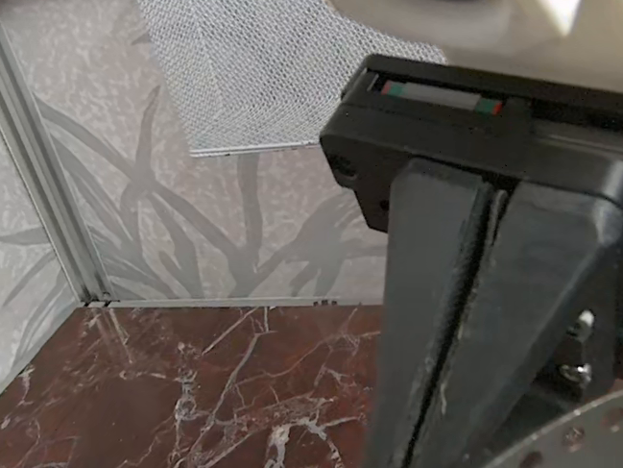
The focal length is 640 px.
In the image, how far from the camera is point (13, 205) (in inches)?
31.13

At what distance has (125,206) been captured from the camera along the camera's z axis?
82.2cm

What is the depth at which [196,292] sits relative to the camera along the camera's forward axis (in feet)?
2.826

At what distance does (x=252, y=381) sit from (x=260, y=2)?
1.088 feet

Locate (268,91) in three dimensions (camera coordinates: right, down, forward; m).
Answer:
(-0.037, -0.122, 0.603)

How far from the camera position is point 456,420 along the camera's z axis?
11.6 cm

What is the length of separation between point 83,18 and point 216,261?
300mm

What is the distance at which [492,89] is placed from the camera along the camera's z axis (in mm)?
140

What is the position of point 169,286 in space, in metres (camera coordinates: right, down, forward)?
(-0.181, 0.065, 0.868)

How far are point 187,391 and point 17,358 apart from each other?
233 millimetres

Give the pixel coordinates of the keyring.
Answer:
[596, 465]

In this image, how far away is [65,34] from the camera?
72.6 cm

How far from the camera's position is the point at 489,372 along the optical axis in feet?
0.378

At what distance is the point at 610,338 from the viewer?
137 millimetres
